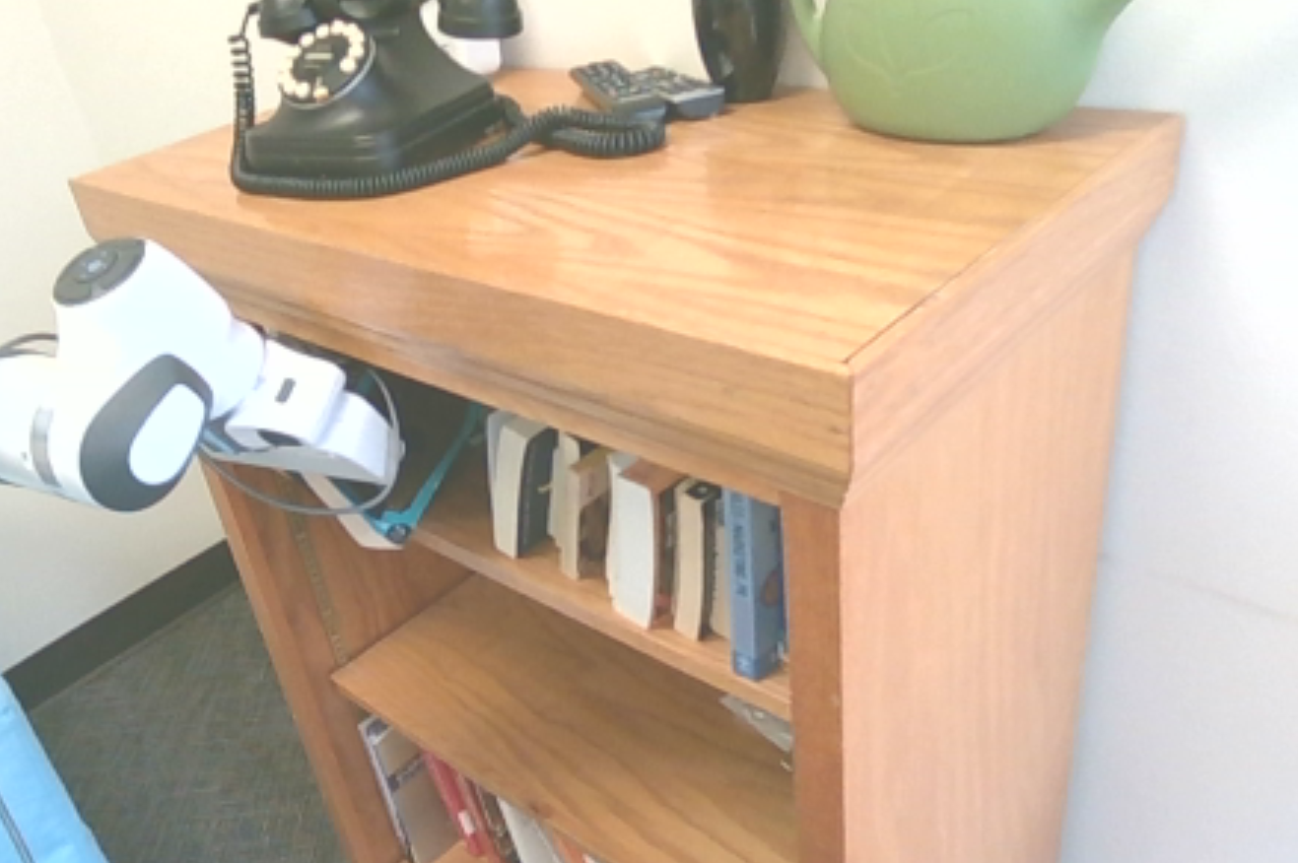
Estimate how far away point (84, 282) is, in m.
0.743
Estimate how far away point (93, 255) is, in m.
0.762
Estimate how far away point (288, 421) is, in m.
0.834
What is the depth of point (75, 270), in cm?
75.7
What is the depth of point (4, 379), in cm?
78.5
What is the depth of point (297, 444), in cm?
84.2
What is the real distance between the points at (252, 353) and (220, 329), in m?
0.039
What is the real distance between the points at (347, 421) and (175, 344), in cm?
13.8
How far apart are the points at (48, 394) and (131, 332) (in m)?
0.069
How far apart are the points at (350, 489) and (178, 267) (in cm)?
25.8
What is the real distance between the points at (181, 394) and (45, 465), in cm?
9.7
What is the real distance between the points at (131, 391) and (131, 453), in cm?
4.0
